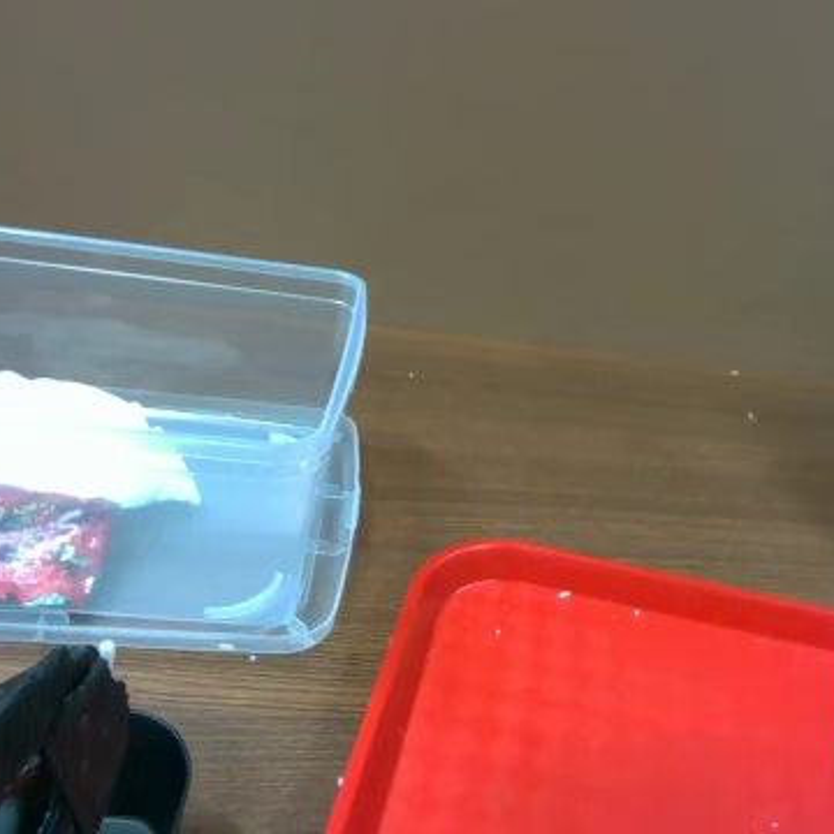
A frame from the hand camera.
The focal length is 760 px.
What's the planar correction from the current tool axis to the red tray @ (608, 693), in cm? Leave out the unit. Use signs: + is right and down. 5.3, 17.4
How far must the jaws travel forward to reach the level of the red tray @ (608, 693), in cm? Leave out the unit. 16.6
